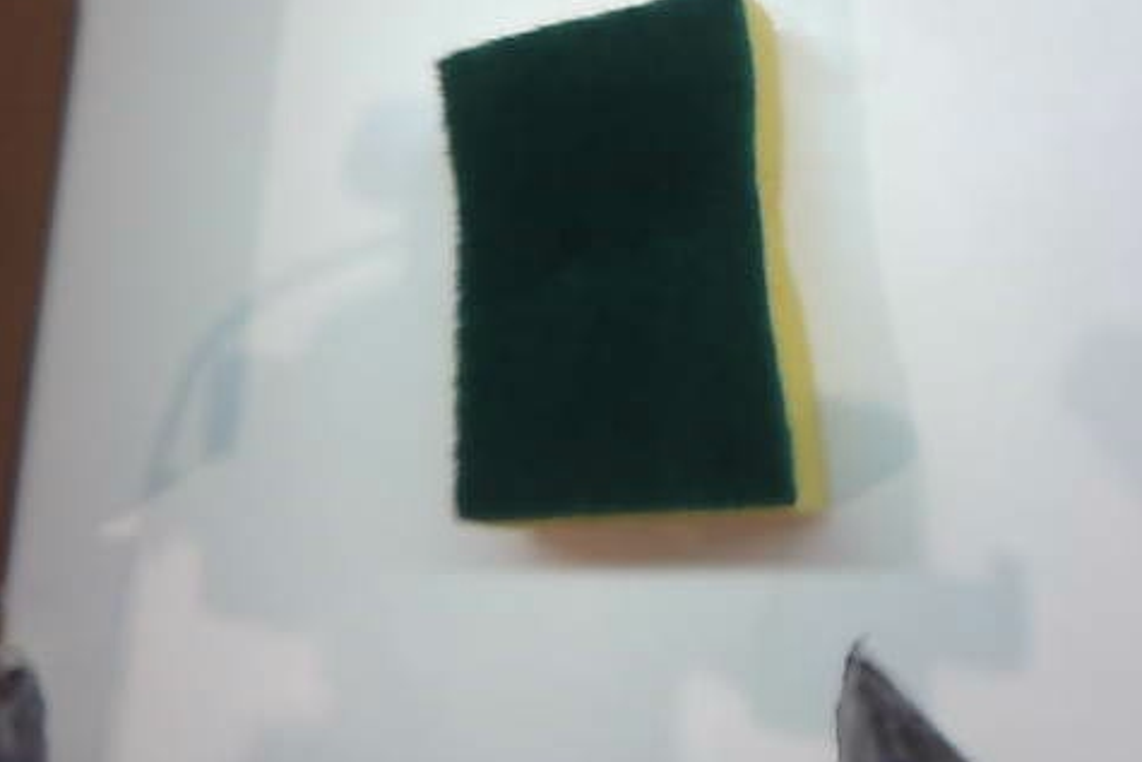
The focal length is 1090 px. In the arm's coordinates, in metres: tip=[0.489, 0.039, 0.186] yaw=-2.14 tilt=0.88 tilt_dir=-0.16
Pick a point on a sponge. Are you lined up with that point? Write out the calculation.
Sponge: pixel (628, 287)
Spot straight below the gripper: (815, 583)
Gap right in the image ≈ -0.028 m
Gap up in the image ≈ 0.056 m
Image right, in the arm's axes = (cos(yaw), sin(yaw)) = (cos(-2.14), sin(-2.14)) = (-0.539, -0.842)
Image up, in the arm's axes = (-sin(yaw), cos(yaw)) = (0.842, -0.539)
Move = gap right × image right + gap up × image up = -0.028 × (-0.539, -0.842) + 0.056 × (0.842, -0.539) = (0.062, -0.007) m
Target = tip + move = (0.489, 0.039) + (0.062, -0.007) = (0.551, 0.032) m
Length of the move = √(0.062² + (-0.007)²) = 0.062 m
Lined up (within 0.02 m)? 0.062 ≥ 0.02, so no
